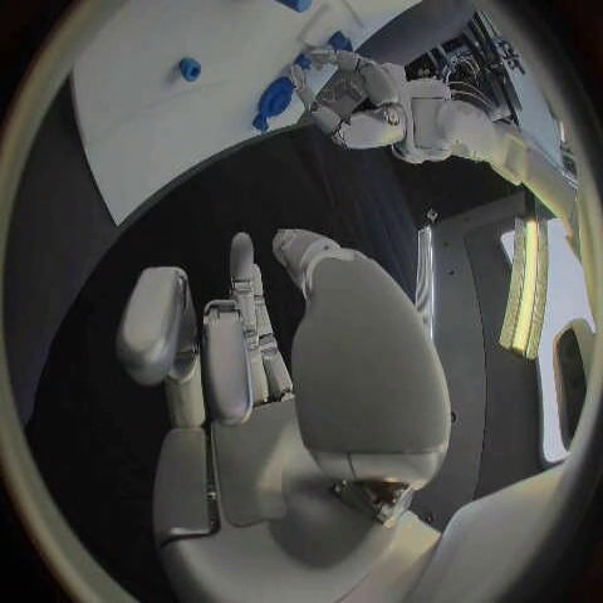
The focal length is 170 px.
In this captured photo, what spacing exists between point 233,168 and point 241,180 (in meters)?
0.02

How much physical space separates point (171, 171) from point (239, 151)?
140 millimetres

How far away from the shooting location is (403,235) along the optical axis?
1.78 metres

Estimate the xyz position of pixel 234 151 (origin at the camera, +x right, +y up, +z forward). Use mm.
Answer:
(-110, 207, 237)

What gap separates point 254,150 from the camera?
0.891 feet

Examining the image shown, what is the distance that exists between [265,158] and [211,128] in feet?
0.53

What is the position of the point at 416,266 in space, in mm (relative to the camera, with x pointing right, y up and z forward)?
(1862, 430, 2278)

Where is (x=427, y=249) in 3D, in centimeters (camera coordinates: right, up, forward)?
(215.6, 68.9, 229.6)

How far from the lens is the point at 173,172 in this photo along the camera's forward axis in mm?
157

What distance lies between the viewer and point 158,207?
0.17m

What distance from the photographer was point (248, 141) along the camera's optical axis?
9.60 inches

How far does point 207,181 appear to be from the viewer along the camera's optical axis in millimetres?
216

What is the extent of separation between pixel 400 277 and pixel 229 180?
1.82 metres

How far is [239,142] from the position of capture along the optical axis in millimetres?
227

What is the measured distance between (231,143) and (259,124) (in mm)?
50

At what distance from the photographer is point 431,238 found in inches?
91.23

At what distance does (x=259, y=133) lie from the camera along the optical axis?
0.816ft
